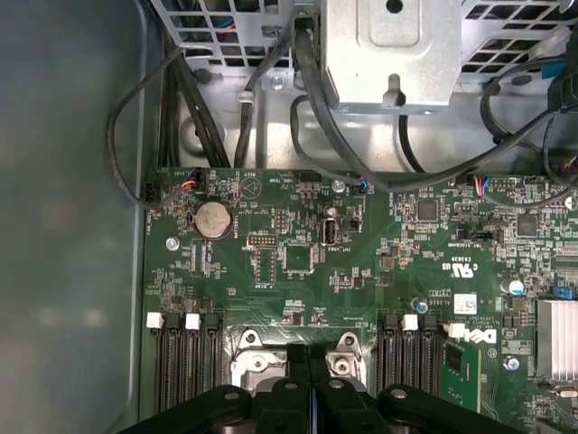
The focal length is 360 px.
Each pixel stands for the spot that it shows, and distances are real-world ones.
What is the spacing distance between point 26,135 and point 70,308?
0.07 meters

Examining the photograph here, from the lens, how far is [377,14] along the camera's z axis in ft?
0.42

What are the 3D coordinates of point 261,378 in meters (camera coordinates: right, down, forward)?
(-0.014, 0.086, 0.195)

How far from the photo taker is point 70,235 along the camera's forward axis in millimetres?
140

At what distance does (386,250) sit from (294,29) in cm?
12.4

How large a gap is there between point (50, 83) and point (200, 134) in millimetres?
96

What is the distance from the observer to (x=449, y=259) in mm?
205

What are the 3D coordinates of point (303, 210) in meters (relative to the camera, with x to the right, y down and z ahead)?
(0.010, -0.006, 0.207)

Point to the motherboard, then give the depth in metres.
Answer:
(361, 303), 0.204 metres

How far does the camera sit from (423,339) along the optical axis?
19.8 centimetres

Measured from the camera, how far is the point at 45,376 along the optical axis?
127mm

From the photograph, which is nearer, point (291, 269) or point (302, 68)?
point (302, 68)

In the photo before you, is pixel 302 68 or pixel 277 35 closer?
pixel 302 68

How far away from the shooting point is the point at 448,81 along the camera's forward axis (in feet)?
0.41

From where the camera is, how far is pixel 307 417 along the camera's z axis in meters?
0.09

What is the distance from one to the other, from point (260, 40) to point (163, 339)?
0.558 feet

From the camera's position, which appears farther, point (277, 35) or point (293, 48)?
point (277, 35)

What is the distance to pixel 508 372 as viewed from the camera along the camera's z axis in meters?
0.20
